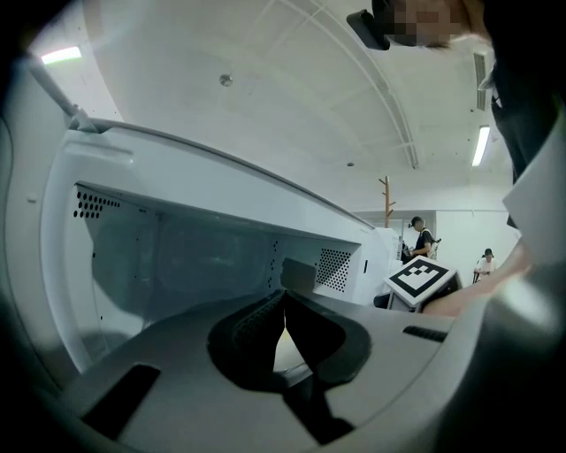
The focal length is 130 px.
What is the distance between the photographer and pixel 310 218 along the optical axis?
0.11 m

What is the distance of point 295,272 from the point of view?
11.22 inches

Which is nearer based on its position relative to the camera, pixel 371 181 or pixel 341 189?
pixel 371 181

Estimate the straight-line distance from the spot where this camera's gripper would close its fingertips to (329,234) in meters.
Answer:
0.06

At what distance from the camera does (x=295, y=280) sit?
0.28 meters

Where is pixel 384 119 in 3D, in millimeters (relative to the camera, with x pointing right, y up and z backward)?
(2040, 2171, -1876)

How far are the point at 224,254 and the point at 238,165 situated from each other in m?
0.28

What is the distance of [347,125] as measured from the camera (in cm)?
235.4

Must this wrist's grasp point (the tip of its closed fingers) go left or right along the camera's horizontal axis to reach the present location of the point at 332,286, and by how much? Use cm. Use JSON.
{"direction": "right", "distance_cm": 7.5}

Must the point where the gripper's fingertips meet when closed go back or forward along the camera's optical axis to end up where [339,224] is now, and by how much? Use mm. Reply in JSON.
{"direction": "forward", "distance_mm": 30}

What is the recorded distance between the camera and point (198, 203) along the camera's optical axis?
6.3 centimetres

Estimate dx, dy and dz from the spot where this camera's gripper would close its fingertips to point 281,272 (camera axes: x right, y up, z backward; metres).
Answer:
(-0.011, -0.063, -0.214)

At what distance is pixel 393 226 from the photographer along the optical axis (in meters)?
3.95

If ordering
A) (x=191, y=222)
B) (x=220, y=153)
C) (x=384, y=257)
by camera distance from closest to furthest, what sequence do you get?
(x=220, y=153) < (x=384, y=257) < (x=191, y=222)

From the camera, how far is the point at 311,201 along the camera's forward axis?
4.40 inches

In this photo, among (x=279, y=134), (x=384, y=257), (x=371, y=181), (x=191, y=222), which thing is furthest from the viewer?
(x=371, y=181)

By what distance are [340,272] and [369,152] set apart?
13.429 feet

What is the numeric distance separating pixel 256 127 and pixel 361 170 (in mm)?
3374

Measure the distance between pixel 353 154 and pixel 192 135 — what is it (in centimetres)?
434.7

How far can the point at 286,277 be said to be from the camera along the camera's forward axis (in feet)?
1.01

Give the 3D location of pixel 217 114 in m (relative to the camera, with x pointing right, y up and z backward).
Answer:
(-1.426, 2.459, -2.263)

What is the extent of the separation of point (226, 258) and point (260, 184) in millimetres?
278

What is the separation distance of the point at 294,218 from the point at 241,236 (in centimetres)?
25.6

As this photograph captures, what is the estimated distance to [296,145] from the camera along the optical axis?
330.6 cm

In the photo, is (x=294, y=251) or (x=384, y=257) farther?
(x=294, y=251)

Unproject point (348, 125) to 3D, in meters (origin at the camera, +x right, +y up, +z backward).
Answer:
(1.418, 2.217, -2.351)
